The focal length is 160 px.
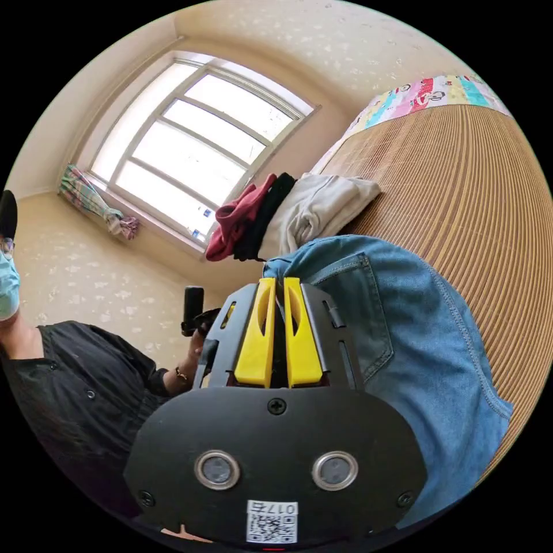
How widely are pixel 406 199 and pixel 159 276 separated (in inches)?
65.20

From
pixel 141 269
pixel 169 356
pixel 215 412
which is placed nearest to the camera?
pixel 215 412

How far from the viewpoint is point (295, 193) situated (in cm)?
47.7

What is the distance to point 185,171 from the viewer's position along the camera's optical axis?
1241mm

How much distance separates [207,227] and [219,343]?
162.9cm

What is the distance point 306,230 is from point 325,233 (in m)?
0.04

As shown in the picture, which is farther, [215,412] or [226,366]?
[226,366]

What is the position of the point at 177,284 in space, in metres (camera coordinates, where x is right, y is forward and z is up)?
(-0.923, 1.349, -0.018)

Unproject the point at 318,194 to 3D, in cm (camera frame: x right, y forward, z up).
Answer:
(10.7, 37.1, 22.2)

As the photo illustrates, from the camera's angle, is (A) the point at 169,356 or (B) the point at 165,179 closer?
(A) the point at 169,356

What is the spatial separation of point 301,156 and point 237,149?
631 mm

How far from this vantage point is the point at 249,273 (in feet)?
5.31

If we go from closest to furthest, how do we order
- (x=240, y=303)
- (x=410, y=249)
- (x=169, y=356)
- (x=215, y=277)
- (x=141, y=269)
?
(x=240, y=303) < (x=410, y=249) < (x=169, y=356) < (x=141, y=269) < (x=215, y=277)

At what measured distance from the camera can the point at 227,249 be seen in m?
0.55

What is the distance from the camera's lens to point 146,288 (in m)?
1.03

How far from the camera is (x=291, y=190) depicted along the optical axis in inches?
20.12

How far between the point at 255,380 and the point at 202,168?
5.987 feet

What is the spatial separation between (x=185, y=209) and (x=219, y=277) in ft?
2.53

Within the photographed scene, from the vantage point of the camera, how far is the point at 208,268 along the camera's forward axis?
1518 mm

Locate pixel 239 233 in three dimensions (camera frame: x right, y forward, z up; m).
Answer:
(-0.117, 0.501, 0.157)

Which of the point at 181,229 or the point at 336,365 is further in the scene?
the point at 181,229

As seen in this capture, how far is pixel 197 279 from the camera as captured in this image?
1.54 m

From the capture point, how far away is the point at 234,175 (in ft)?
4.47
